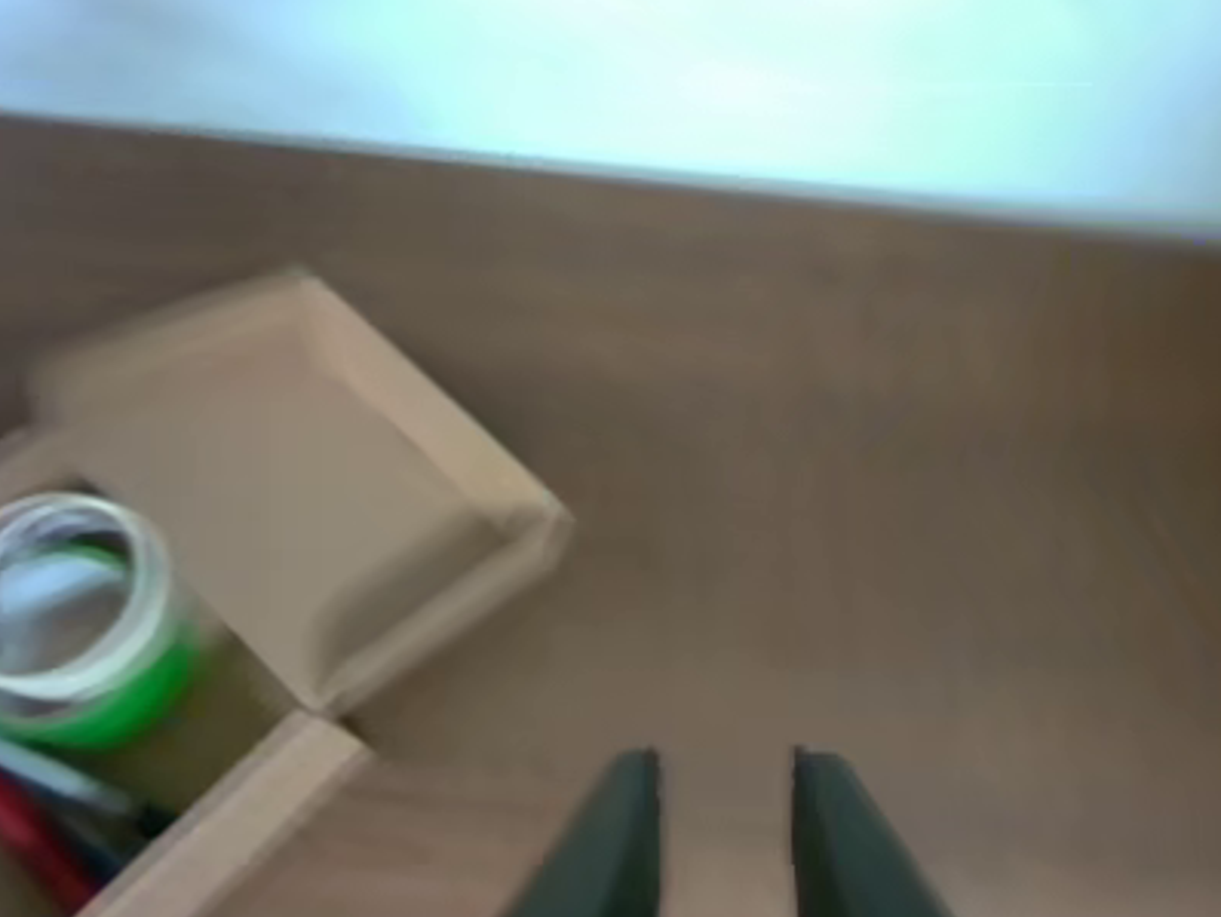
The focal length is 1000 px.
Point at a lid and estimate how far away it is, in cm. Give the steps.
Pixel: (332, 498)
Edge pixels: (154, 320), (454, 628)
Size in pixels = √((454 - 154)² + (628 - 320)²) = 430 px
True size ≈ 23.2 cm
Depth = focal length · true size / size in pixels = 1000 · 23.2 / 430 = 54.0 cm
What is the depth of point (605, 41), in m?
0.57
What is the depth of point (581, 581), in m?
0.54
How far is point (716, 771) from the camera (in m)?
0.50
